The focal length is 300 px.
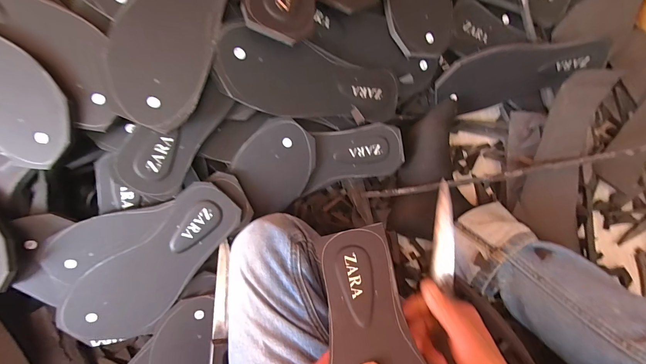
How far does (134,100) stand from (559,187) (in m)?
0.555

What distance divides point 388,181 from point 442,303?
241 millimetres

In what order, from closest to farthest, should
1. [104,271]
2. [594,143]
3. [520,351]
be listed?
[520,351]
[104,271]
[594,143]

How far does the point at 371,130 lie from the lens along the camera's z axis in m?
0.432

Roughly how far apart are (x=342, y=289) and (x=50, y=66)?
1.281 ft

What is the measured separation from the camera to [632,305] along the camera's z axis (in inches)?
13.62

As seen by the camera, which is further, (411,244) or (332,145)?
(411,244)

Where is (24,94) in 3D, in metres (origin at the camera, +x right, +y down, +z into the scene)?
(-0.314, -0.092, 0.315)

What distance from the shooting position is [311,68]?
1.270 ft

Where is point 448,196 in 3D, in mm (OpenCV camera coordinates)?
(132, 15, 315)

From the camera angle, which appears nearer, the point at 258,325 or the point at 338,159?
the point at 258,325

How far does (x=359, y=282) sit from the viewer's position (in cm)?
31.7

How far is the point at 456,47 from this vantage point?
476 mm

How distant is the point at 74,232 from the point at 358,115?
39.2 cm

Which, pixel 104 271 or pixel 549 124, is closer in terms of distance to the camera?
pixel 104 271

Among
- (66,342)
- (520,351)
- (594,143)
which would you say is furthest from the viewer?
(594,143)

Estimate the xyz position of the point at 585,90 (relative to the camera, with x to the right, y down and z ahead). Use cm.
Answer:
(35.7, -12.4, 40.7)

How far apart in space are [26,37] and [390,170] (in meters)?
0.459

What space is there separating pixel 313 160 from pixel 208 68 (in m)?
0.173

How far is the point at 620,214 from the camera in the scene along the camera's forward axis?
0.475 meters

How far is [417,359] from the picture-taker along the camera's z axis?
0.891 feet

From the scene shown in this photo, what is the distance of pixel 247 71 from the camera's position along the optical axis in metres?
0.363

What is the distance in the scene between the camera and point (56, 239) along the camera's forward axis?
368 millimetres
